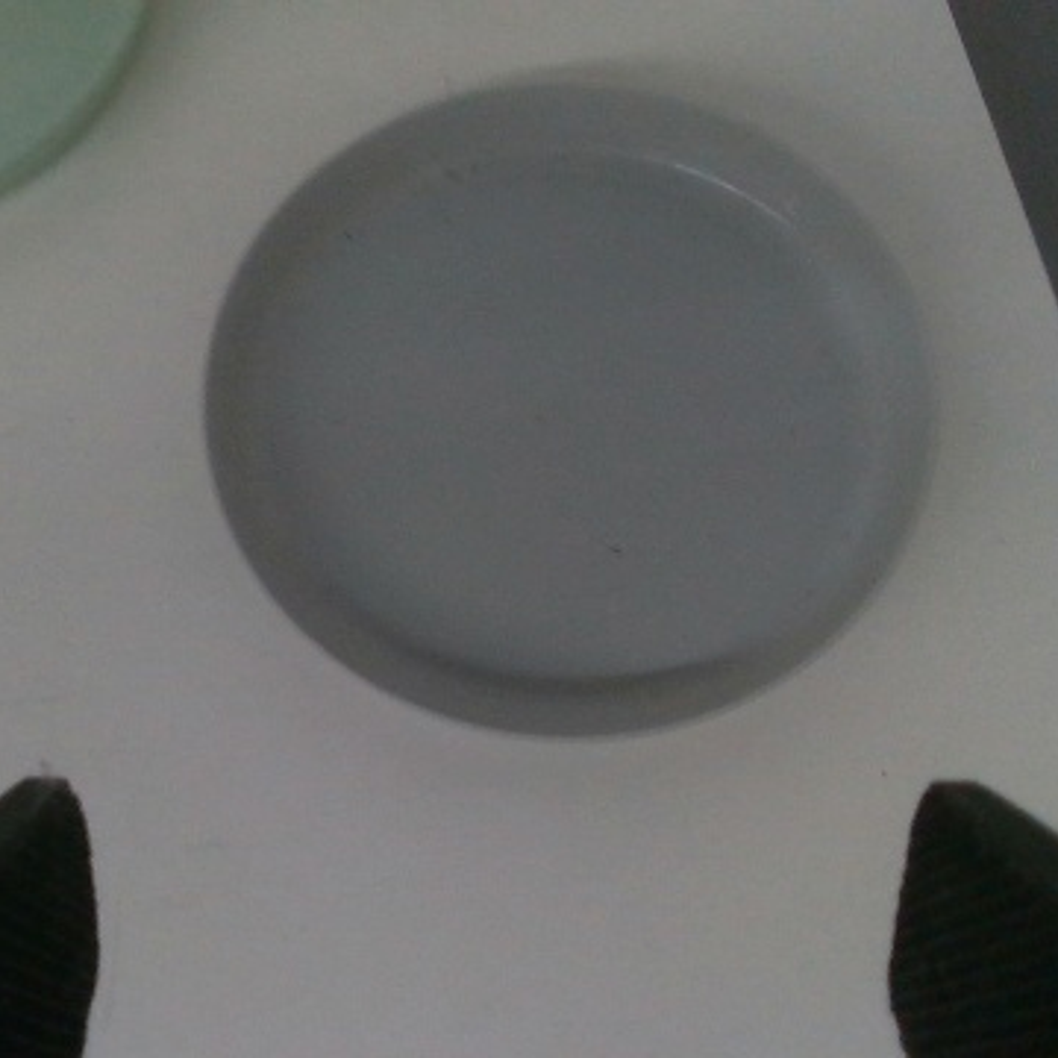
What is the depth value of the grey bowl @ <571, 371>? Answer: ~36.8 centimetres
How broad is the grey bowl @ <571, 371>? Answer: ~19.4 centimetres
